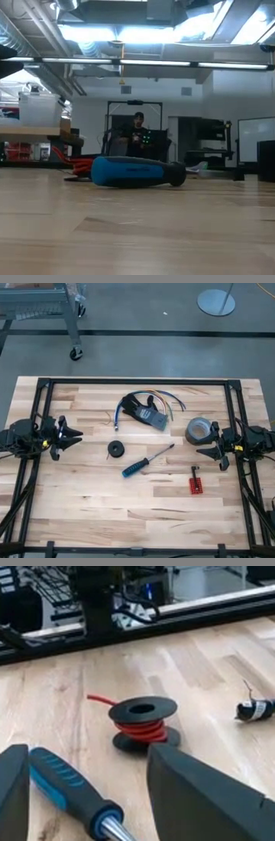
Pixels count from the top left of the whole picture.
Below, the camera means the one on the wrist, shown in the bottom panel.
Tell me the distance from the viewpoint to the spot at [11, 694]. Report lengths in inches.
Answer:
24.2 inches
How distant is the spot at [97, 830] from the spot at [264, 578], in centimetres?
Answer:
406.1 centimetres
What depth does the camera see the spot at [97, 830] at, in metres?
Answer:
0.327 metres
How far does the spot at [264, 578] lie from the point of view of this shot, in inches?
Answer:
159.5 inches
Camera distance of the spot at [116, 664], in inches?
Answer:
26.1 inches
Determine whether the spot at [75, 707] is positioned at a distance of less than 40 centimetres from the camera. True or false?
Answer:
false
